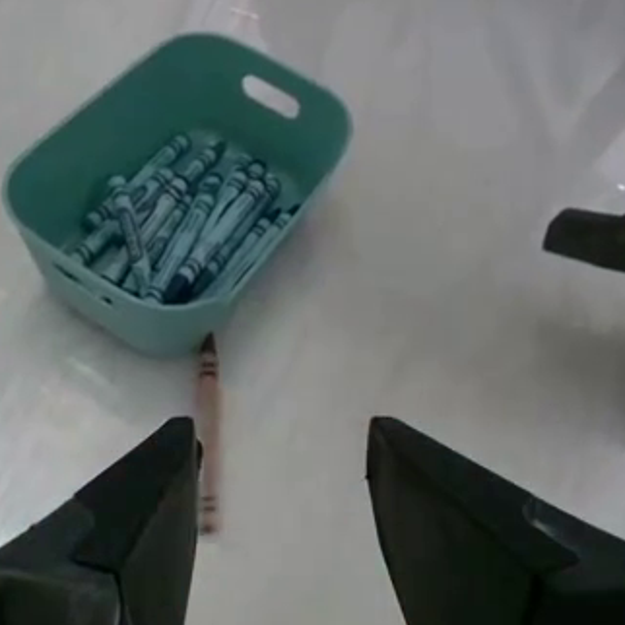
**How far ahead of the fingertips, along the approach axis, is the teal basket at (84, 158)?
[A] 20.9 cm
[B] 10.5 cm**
[A] 20.9 cm

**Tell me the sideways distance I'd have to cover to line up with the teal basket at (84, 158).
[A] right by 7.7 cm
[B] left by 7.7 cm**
[B] left by 7.7 cm

